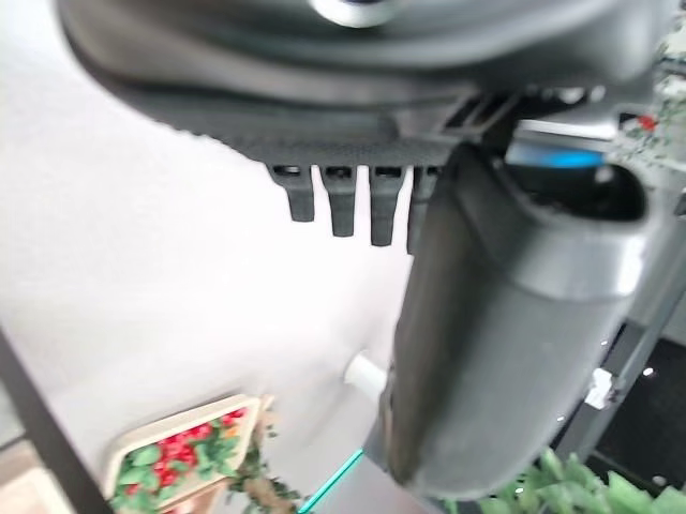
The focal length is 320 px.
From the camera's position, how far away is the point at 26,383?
14.85 inches

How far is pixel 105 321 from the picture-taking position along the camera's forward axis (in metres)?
0.675

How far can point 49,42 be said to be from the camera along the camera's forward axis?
17.04 inches

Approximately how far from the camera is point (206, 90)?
2.12 inches

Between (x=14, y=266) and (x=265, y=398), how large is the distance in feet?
3.379

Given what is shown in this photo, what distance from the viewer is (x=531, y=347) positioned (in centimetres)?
6.2

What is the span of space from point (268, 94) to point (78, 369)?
34.28 inches

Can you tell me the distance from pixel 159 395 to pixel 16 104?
2.403 feet

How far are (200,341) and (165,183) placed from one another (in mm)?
475

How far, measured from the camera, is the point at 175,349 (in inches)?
34.05

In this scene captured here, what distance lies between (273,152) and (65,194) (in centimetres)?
64.2

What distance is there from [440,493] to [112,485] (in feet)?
3.507

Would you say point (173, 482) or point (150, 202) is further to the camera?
point (173, 482)

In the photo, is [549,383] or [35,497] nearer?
[549,383]

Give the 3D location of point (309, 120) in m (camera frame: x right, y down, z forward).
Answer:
(-0.009, -0.027, 0.060)

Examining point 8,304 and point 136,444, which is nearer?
point 8,304

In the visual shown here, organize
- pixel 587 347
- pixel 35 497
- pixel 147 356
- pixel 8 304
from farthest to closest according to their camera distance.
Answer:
pixel 147 356 > pixel 8 304 > pixel 35 497 > pixel 587 347

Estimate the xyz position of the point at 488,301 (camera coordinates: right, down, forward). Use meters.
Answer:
(0.024, 0.006, 0.061)

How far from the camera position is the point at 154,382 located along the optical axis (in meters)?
0.853

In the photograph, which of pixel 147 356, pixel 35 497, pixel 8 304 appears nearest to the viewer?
pixel 35 497

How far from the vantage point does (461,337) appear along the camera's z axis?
6.9 centimetres

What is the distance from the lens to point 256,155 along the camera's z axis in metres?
0.091

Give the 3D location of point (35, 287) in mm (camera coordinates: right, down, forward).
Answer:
(-552, 33, 546)
